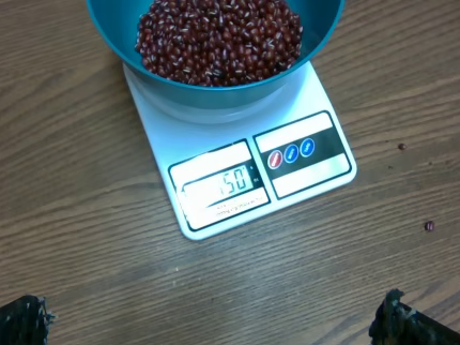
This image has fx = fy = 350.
* **sideways alignment to the scale @ <248, 159>:** Right: 0.03 m
* **the scale @ <248, 159> forward distance from tips along the tool axis:** 0.19 m
